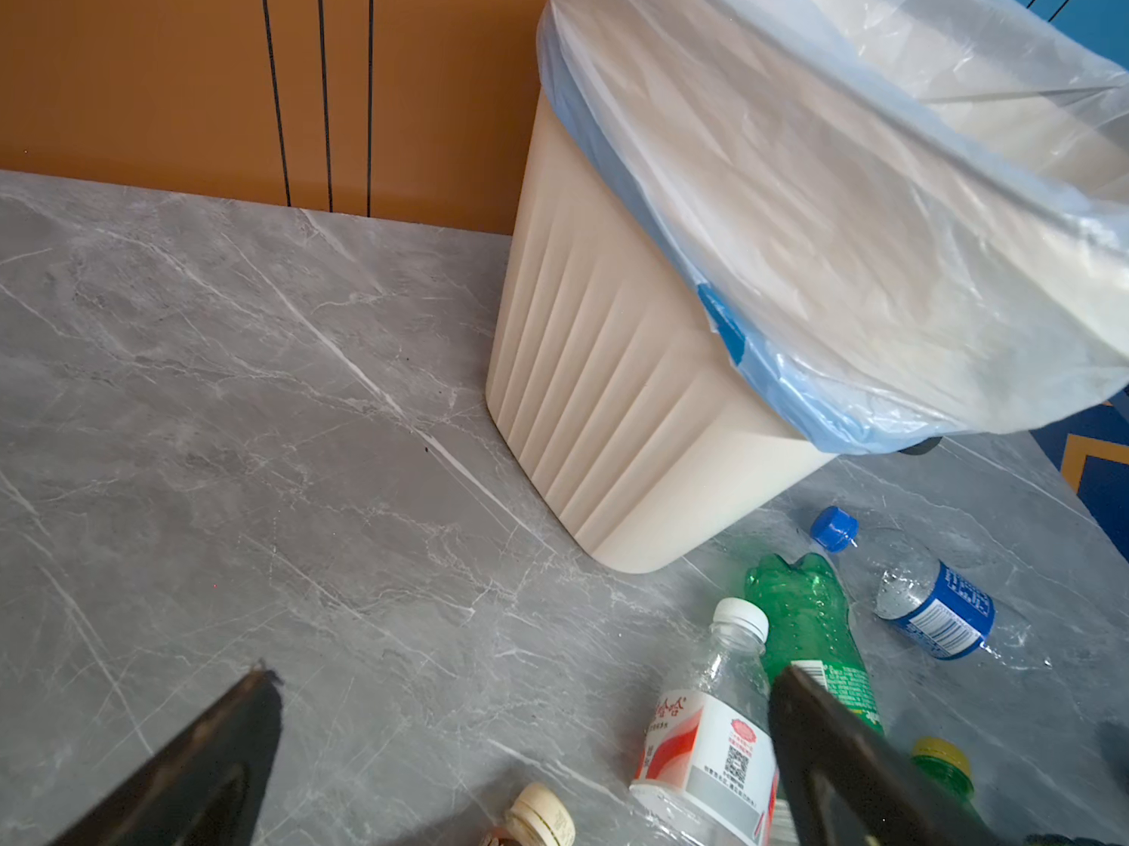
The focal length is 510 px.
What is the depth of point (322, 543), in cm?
32.1
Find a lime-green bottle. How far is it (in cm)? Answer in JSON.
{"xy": [798, 595], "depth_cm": 32.8}
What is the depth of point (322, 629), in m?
0.295
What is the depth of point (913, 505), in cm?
47.7
